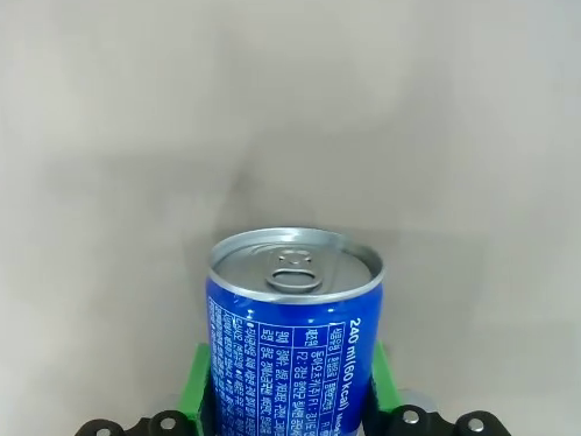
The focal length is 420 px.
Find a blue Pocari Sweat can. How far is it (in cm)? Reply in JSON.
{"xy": [293, 293], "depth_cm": 10.6}
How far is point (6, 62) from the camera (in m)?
0.137
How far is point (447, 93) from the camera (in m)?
0.122
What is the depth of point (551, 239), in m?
0.132
